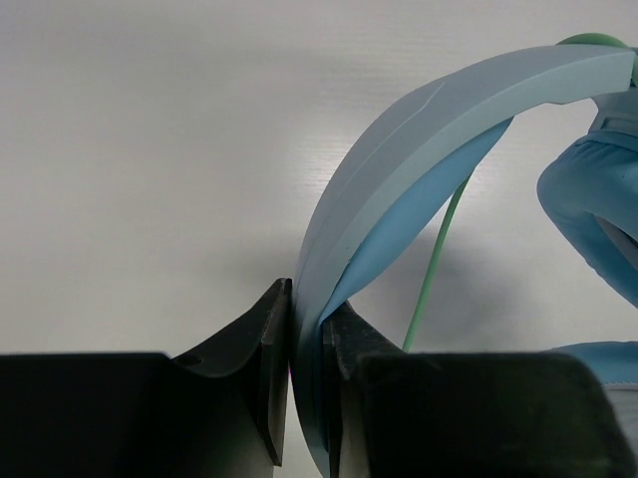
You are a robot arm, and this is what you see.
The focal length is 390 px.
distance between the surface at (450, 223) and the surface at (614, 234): 14.1 cm.
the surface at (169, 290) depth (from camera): 26.3 cm.
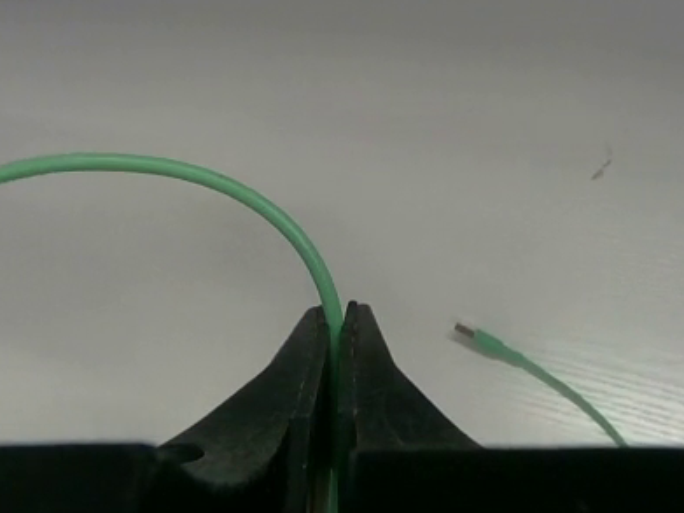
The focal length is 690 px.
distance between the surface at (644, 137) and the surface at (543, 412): 19.5 cm.
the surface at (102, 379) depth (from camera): 46.6 cm.
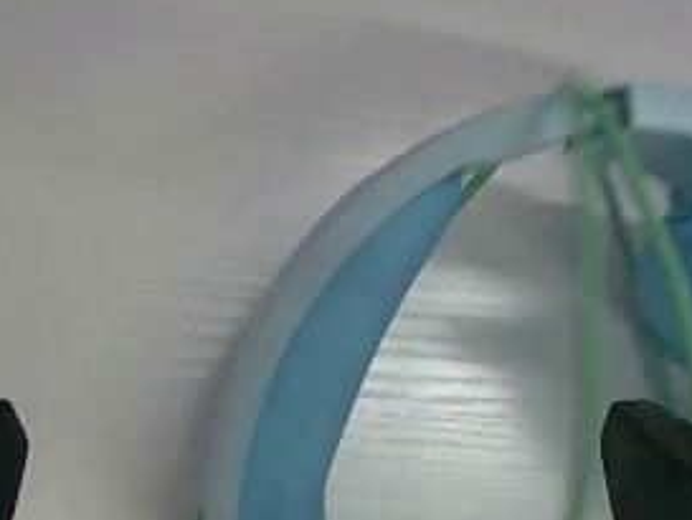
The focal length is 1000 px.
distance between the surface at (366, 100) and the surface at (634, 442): 15.1 cm.
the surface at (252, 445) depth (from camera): 19.0 cm.
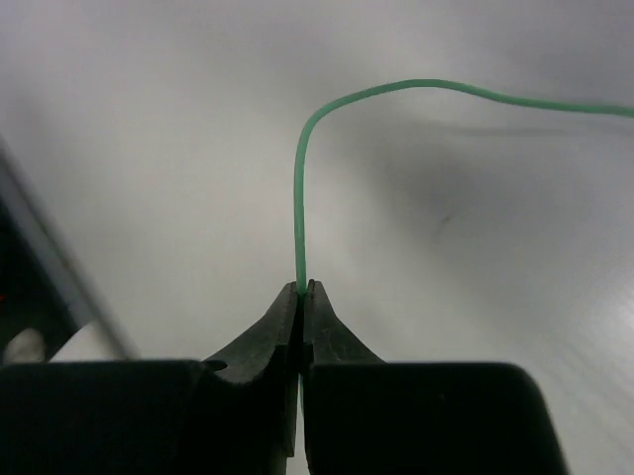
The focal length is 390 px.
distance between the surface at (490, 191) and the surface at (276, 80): 13.7 cm.
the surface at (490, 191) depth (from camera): 18.6 cm.
